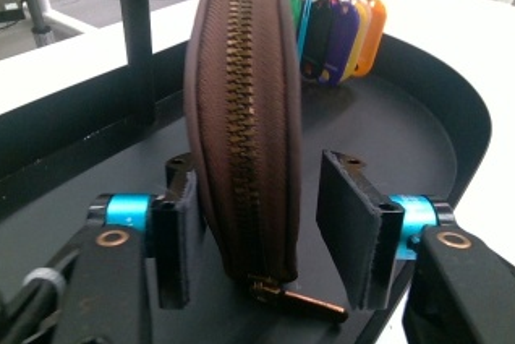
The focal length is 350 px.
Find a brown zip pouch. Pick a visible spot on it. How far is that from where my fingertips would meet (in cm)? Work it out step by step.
Where the fingertips would meet: at (263, 198), depth ≈ 11.2 cm
Brown zip pouch: at (245, 130), depth ≈ 8.2 cm
Ahead = object depth − fingertip depth = 8.2 − 11.2 = -3.0 cm
Right of the fingertips ≈ -0.7 cm
Down from the fingertips ≈ -1.8 cm
Total distance = √(ahead² + right² + down²) = √((-3.0)² + (-0.7)² + (-1.8)²) = 3.6 cm
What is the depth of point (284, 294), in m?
0.123
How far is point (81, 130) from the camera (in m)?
0.168
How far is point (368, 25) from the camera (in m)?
0.192
